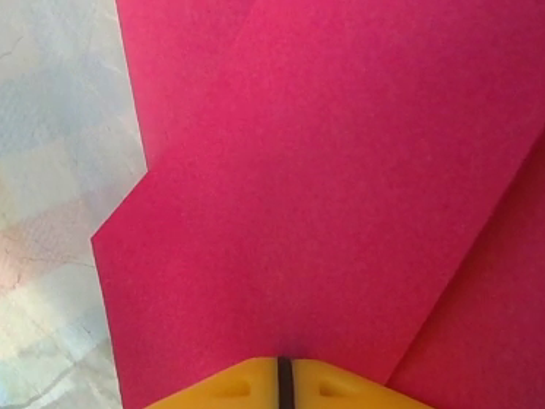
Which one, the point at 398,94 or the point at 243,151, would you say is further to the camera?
the point at 243,151

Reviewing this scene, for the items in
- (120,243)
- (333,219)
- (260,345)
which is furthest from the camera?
(120,243)

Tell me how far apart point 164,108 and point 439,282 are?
0.162 feet

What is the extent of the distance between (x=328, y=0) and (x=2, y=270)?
18.9 centimetres

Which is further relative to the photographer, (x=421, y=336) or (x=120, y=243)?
(x=120, y=243)

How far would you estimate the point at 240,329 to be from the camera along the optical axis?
97mm

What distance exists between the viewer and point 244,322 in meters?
0.095

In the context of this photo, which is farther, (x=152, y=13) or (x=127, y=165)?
(x=127, y=165)

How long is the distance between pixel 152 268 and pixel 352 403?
0.164 ft

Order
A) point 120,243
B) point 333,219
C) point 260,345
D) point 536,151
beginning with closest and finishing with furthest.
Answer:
1. point 536,151
2. point 333,219
3. point 260,345
4. point 120,243

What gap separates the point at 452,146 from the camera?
56mm

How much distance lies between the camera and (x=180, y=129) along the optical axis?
0.287 feet

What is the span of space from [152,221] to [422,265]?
54mm

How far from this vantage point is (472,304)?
63mm

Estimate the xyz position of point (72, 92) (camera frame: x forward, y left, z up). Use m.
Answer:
(0.111, 0.039, 0.022)

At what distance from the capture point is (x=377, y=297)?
7.2 centimetres

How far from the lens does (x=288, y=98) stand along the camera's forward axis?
6.9 centimetres

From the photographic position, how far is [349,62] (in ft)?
0.198

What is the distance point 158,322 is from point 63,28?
0.195 ft

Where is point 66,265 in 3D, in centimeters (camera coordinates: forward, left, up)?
(15.7, 5.6, -1.6)

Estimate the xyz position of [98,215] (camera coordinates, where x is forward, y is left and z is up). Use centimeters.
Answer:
(12.6, 3.8, -0.2)

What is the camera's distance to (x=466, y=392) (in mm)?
69
